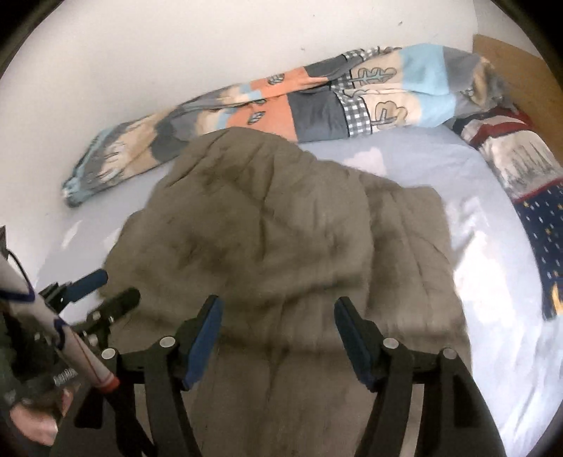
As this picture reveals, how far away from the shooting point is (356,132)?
42.5 centimetres

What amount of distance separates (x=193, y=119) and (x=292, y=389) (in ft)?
1.993

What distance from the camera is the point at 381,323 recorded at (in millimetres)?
169

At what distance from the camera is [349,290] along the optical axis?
175 mm

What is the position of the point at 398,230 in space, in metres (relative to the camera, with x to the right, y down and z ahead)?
(0.129, -0.014, 0.207)

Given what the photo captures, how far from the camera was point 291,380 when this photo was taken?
0.537 ft

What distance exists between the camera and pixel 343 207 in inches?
7.74

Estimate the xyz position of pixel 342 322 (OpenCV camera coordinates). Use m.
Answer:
(0.031, 0.038, 0.095)

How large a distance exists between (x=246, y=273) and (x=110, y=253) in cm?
27.9

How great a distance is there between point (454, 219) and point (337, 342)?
0.266 metres

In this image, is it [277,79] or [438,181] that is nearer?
[438,181]

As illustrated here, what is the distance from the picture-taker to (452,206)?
10.51 inches

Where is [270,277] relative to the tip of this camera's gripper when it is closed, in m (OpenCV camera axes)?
(-0.007, -0.008, 0.050)

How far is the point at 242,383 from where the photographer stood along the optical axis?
16.9 cm

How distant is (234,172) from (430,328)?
0.266 metres

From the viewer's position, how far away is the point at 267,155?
24.2cm

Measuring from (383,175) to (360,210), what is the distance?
21.9cm

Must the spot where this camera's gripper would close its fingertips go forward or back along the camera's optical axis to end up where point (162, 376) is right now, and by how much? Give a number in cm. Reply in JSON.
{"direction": "back", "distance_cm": 7.6}

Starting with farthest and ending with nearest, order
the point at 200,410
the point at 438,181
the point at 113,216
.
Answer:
1. the point at 113,216
2. the point at 438,181
3. the point at 200,410

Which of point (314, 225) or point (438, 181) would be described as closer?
point (314, 225)

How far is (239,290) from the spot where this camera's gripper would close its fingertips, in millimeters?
62

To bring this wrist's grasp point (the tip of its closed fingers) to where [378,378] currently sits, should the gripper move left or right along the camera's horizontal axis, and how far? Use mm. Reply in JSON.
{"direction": "right", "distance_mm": 33}

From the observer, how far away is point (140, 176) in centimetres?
58.5

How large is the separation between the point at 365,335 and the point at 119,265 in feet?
1.032

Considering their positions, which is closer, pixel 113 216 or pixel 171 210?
pixel 171 210

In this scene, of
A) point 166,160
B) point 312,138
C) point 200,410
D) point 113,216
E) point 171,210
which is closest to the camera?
point 200,410

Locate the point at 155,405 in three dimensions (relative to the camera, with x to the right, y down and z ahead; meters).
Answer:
(-0.036, 0.047, 0.042)
